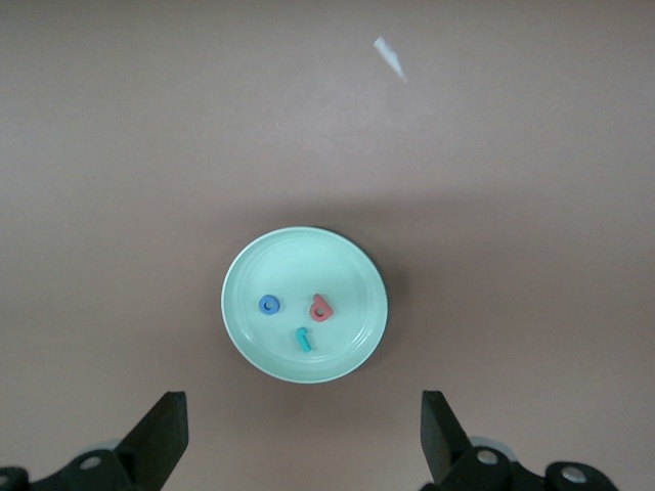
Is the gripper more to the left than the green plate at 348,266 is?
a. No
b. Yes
b
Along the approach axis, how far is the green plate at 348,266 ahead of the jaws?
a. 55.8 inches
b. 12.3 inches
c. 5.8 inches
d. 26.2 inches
b
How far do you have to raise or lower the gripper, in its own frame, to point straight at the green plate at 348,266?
0.6 inches up
